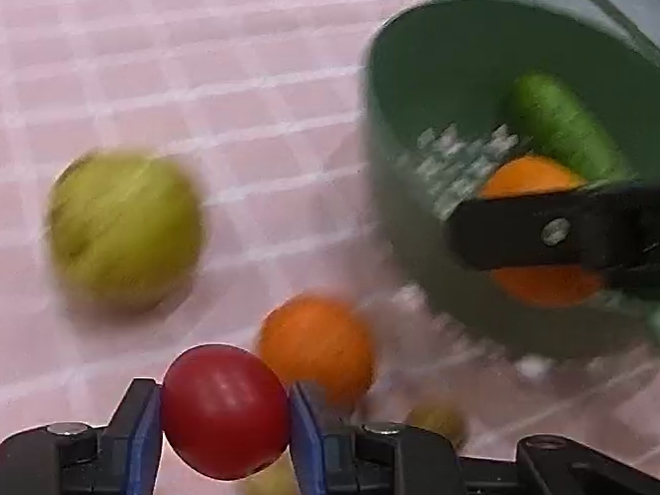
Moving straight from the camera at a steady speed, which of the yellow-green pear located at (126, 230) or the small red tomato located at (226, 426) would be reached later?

the yellow-green pear

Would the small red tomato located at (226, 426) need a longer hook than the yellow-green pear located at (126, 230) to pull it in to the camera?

no

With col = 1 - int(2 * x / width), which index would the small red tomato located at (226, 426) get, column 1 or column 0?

column 1

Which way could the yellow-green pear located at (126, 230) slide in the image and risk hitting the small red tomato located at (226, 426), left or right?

right

